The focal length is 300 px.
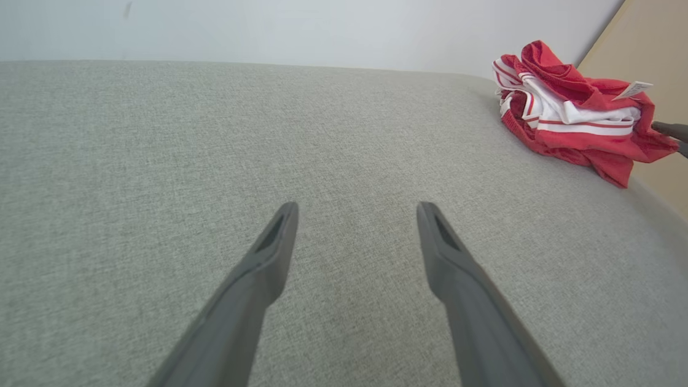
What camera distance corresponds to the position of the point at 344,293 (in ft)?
0.49

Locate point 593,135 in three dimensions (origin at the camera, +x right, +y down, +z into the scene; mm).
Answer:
(270, -63, 300)

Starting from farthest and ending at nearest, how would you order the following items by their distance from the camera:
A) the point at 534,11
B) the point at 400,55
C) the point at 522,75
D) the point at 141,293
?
1. the point at 534,11
2. the point at 400,55
3. the point at 522,75
4. the point at 141,293

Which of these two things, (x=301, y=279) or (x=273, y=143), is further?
(x=273, y=143)

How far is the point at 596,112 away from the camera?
292 millimetres

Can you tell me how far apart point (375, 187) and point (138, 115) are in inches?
6.72

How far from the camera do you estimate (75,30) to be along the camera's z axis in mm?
331

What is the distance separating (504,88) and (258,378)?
42.0 cm

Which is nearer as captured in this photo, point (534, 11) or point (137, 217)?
point (137, 217)

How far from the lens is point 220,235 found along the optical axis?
154mm

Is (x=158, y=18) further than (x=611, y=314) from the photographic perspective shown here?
Yes

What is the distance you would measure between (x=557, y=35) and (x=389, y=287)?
1002mm

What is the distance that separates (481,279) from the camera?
0.07m

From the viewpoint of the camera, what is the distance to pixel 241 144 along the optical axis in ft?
0.68

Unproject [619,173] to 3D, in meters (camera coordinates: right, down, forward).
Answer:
(0.326, -0.024, 0.323)

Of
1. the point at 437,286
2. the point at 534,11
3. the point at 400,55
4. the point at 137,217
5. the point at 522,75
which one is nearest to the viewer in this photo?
the point at 437,286

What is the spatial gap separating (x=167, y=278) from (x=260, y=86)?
0.20 meters

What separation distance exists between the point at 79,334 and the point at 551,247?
0.29m

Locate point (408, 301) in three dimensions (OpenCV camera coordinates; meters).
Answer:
(0.035, 0.059, 0.156)

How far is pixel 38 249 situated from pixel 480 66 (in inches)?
33.15

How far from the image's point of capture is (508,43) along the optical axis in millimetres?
720

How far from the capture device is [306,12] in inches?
17.63

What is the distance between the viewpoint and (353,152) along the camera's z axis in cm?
23.3
